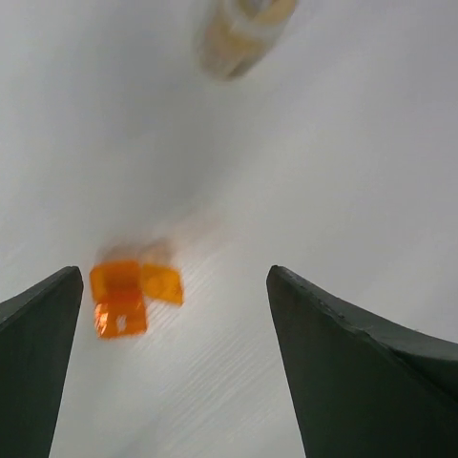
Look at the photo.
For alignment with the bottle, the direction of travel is right.
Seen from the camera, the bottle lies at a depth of 22.6 cm.
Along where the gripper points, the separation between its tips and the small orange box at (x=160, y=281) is 6.6 cm.
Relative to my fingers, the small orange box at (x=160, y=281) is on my left.
